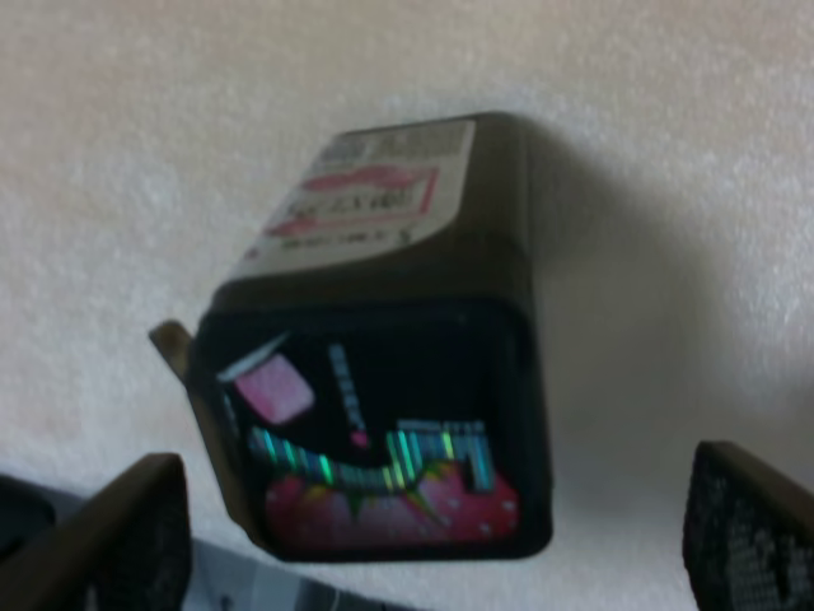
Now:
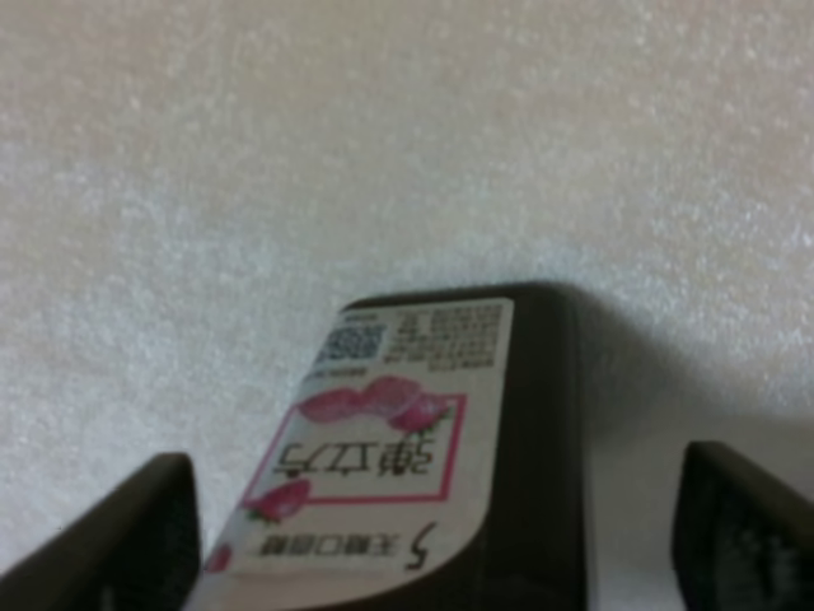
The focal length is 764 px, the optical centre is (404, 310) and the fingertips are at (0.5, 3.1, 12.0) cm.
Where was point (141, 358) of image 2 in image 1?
[147, 203]
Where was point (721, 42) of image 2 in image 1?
out of view
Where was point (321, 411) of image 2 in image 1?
[319, 186]
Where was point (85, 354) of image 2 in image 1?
[96, 200]
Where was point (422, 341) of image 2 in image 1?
[400, 147]
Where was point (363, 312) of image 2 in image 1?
[348, 137]
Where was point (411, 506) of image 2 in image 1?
[397, 218]
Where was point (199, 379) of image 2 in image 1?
[200, 221]
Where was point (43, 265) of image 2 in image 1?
[62, 114]
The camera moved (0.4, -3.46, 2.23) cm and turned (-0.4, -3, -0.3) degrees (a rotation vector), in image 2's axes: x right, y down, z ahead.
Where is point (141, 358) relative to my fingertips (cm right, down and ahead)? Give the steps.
Match in image 1: (147, 203)
Lens distortion: small
Without the rotation = (147, 203) rotated by (0.4, 3, 0.3) degrees = (191, 198)
Parallax in y = 198 − 358 = -160 px
Pixels from centre = 198 − 310 = -112 px
Depth = (focal length × move down − pixels from centre × move ahead) / parallax = (764 × (-3.46) − (-112) × 2.23) / (-160) = (-2643.44 − (-249.76)) / (-160) = -2393.68 / (-160) = 15.0 cm
Right of the camera = (x − centre x) × depth / focal length = (141 − 404) × 15.0 / 764 = -5.2 cm
Down from the camera = (y − centre y) × depth / focal length = (358 − 310) × 15.0 / 764 = 0.9 cm
From the fingertips = (right, down, depth) − fingertips = (-5.2, 0.9, 15.0) − (0.5, 3.1, 12.0) = (-5.7, -2.2, 3.0) cm
If I closed now, would that point be between the fingertips? no
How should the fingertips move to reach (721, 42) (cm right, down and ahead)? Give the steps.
Match in image 1: out of view, so can't triangulate
Estimated depth ≈ 10.7 cm
Right of the camera = (x − centre x) × depth / focal length = (721 − 404) × 10.7 / 764 = 4.4 cm
Down from the camera = (y − centre y) × depth / focal length = (42 − 310) × 10.7 / 764 = -3.8 cm
From the fingertips = (right, down, depth) − fingertips = (4.4, -3.8, 10.7) − (0.5, 3.1, 12.0) = (3.9, -6.9, -1.3) cm
If I closed now, would that point be between the fingertips? no
